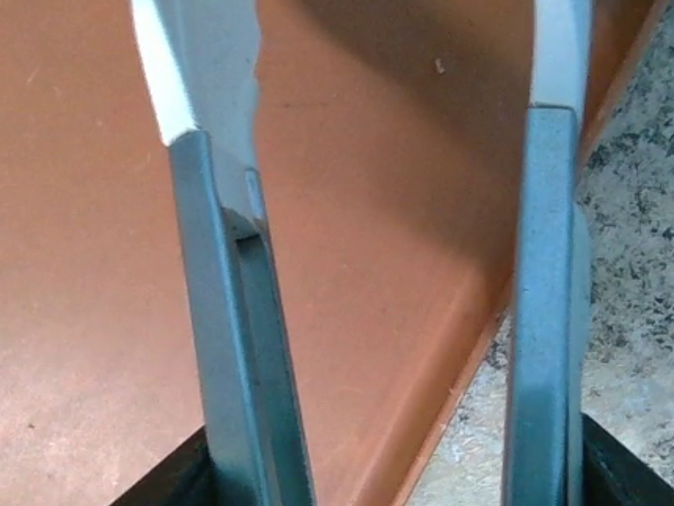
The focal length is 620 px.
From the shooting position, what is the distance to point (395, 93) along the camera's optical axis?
0.143 meters

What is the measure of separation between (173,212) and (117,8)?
0.159 feet

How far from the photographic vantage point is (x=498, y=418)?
15.8 centimetres

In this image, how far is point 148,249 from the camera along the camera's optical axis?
153mm

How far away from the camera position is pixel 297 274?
152 millimetres

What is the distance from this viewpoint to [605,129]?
0.145 metres

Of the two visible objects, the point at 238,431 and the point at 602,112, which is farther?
the point at 602,112

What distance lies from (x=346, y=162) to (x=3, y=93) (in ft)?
0.268

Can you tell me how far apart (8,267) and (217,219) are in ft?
0.303

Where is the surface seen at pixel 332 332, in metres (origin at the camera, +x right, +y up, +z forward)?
(-0.001, -0.019, 0.153)

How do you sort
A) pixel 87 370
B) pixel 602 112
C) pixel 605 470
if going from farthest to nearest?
1. pixel 87 370
2. pixel 602 112
3. pixel 605 470

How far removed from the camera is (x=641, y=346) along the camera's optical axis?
6.02 inches

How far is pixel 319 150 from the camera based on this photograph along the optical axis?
0.481 ft

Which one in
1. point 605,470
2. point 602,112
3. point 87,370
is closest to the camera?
point 605,470

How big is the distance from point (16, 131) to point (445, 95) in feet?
0.333

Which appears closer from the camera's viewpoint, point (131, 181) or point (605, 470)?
point (605, 470)

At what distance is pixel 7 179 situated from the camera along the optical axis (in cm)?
15.2

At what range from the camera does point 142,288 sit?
0.154m

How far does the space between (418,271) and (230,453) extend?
80mm

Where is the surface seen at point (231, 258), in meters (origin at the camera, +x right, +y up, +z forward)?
(-0.014, -0.001, 0.087)

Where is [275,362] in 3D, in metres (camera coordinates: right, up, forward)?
(-0.009, -0.016, 0.094)

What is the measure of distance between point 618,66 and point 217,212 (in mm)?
103

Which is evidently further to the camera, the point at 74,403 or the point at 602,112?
the point at 74,403
